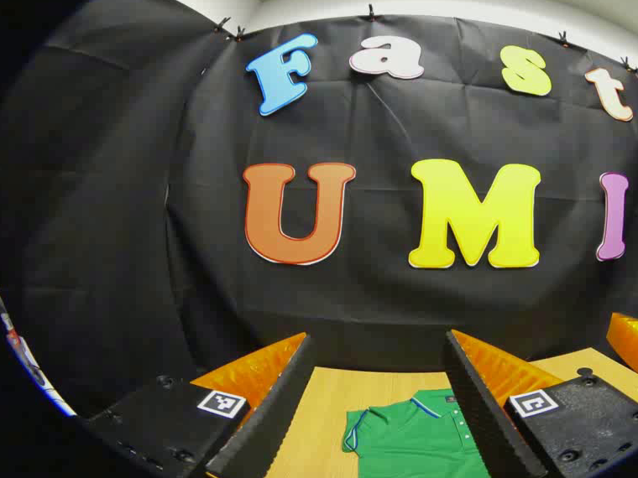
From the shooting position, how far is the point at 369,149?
62.4 cm

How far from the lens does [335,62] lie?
0.663m

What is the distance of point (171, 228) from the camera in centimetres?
71.2

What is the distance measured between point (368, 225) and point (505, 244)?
335 millimetres

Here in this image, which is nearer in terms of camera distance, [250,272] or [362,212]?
[362,212]

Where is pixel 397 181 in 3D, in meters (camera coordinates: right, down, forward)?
(0.181, -0.154, 0.598)

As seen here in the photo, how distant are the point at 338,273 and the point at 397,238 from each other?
0.550 ft

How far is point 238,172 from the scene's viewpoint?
0.710m

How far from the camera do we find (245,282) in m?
0.687

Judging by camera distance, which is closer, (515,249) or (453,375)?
(453,375)

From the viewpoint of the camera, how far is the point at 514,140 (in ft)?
1.684

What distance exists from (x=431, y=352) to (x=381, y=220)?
39.9cm

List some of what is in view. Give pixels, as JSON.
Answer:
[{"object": "table", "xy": [318, 433]}]

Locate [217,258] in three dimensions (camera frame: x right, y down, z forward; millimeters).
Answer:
(-282, 62, 699)

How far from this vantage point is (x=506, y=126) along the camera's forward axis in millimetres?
521

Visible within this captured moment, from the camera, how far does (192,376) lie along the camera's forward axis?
0.669 metres

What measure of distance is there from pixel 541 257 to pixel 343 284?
19.97 inches
